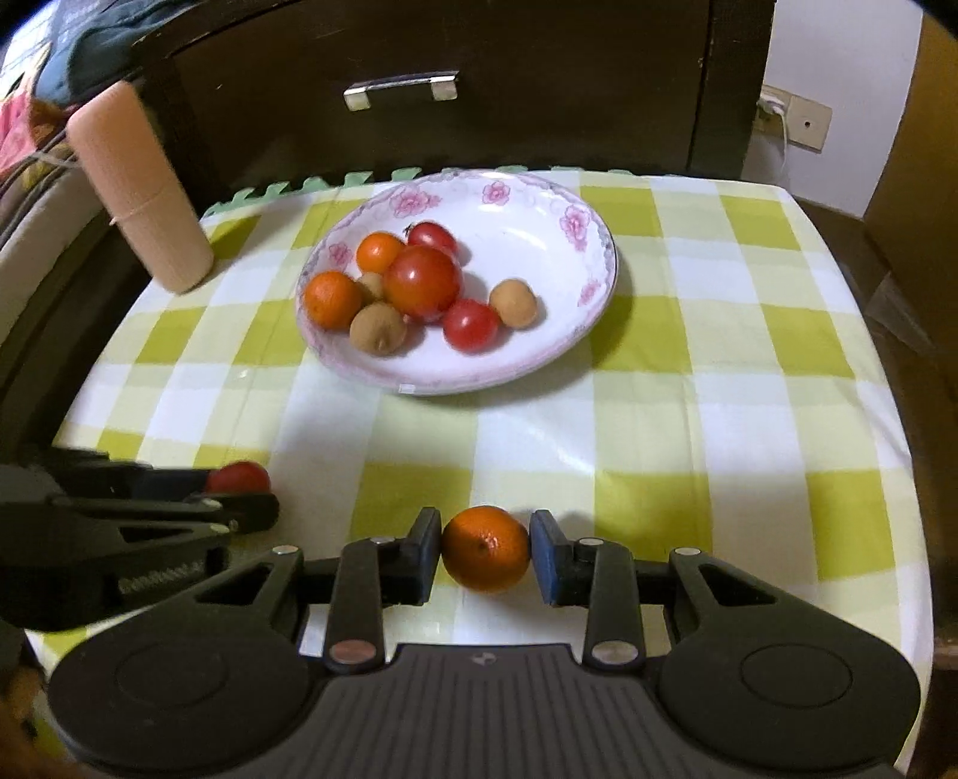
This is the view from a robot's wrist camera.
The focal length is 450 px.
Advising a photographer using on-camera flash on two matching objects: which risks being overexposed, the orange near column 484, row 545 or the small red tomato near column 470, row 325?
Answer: The orange
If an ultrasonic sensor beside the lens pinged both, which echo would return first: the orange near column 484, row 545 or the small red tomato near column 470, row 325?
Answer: The orange
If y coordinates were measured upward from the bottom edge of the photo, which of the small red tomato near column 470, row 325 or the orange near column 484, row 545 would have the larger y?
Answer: The small red tomato
